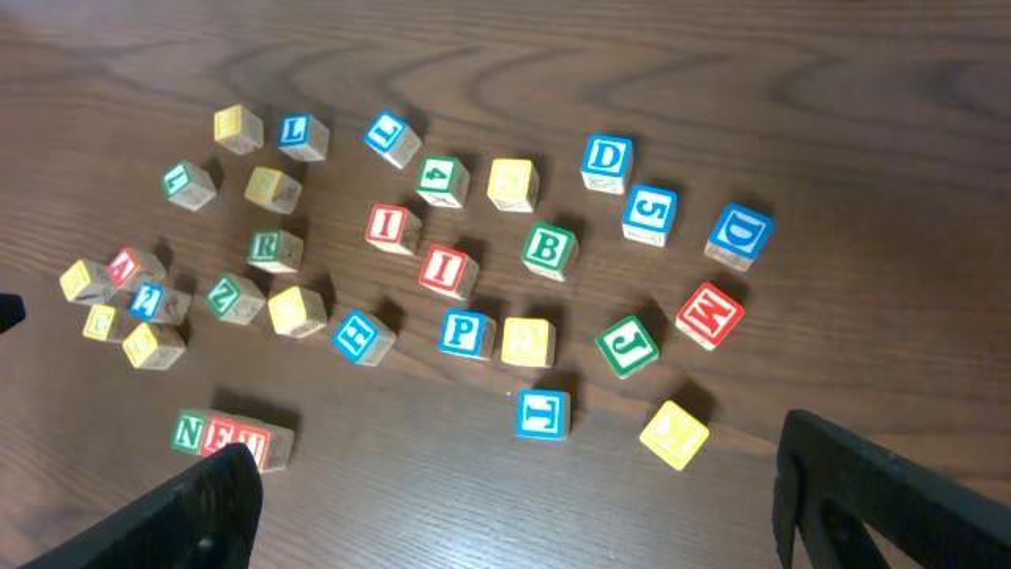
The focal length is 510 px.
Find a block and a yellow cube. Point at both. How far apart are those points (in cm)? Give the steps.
Block: pixel (743, 229), depth ≈ 32.1 cm
Yellow cube: pixel (675, 435), depth ≈ 30.6 cm
Offset in the image plane ≈ 13.4 cm
Depth offset = 32.1 − 30.6 = 1.5 cm
Total distance = √(offset in the image plane² + depth offset²) = √(13.4² + 1.5²) = 13.5 cm
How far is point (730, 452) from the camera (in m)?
0.322
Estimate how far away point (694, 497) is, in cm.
32.2
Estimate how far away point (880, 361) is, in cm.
31.1
